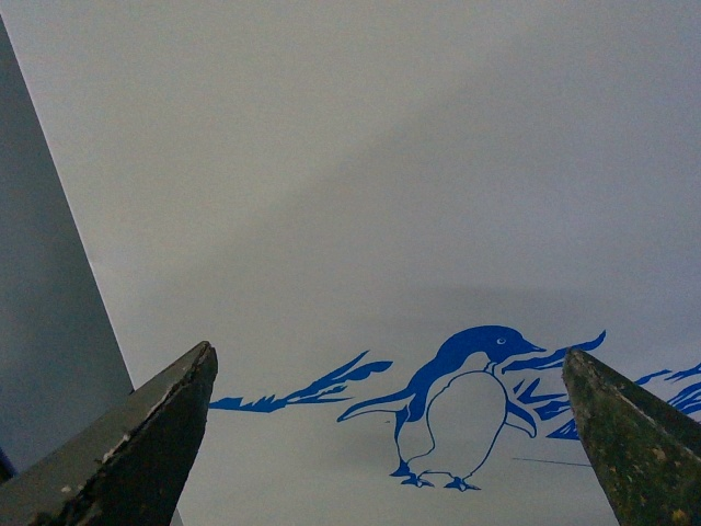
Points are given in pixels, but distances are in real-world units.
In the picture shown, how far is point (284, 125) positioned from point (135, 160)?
0.231 feet

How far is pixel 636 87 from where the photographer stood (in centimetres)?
16.2

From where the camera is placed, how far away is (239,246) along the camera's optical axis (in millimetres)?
208

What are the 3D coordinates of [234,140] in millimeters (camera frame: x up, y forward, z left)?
(55, 185, 49)

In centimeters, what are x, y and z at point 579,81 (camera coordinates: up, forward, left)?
(7.1, 16.3, -8.6)

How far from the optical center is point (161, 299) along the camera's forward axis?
0.745ft

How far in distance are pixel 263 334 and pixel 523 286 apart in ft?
0.434

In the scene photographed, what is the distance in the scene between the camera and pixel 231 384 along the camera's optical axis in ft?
0.816

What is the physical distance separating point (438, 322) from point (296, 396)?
93 millimetres

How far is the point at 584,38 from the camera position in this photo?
15.6 centimetres

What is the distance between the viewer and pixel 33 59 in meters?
0.175

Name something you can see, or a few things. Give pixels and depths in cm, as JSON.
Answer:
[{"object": "fridge", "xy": [329, 166], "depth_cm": 18.6}, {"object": "penguin graphic", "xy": [461, 407], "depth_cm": 24.3}]

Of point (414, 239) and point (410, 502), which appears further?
point (410, 502)

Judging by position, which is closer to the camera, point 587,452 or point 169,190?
point 587,452

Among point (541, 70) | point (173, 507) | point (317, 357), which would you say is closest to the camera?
point (173, 507)

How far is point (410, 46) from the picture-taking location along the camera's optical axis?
162 millimetres

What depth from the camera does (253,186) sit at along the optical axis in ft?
0.636

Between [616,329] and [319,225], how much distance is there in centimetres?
15.4
